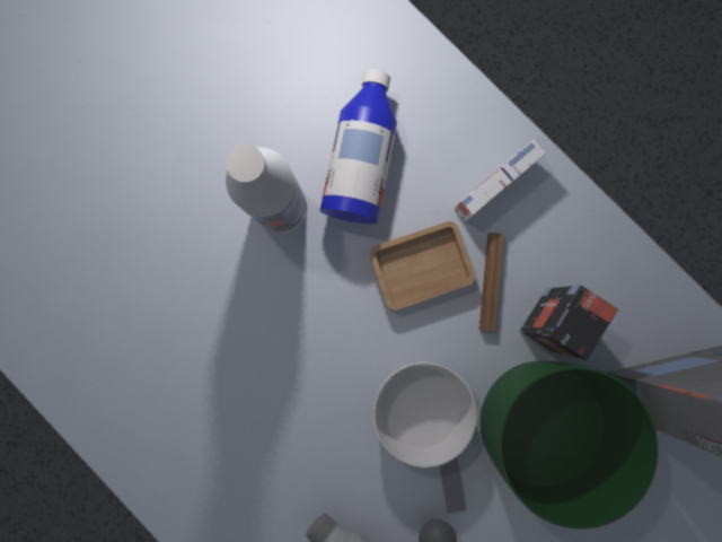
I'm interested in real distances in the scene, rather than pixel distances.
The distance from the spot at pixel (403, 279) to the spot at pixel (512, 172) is 6.4in.
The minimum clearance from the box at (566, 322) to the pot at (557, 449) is 0.3in.
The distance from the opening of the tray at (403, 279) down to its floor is 0.6in.
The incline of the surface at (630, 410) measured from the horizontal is 88 degrees.
